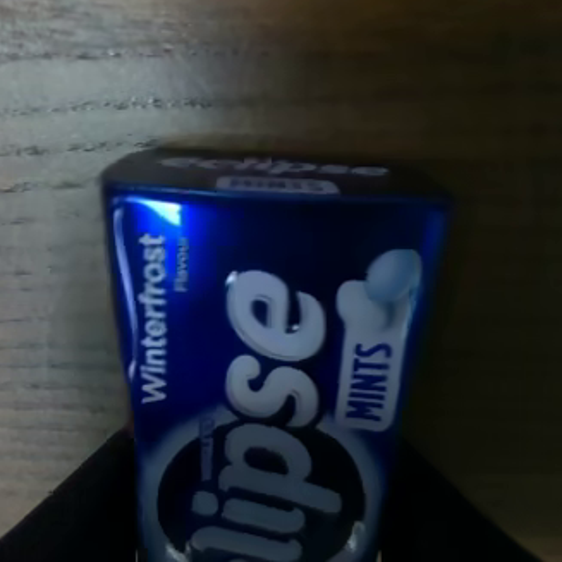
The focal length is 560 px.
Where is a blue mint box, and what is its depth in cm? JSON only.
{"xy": [272, 390], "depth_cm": 6.5}
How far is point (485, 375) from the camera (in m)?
0.09
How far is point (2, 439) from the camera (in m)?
0.10
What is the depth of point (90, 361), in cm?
9.2
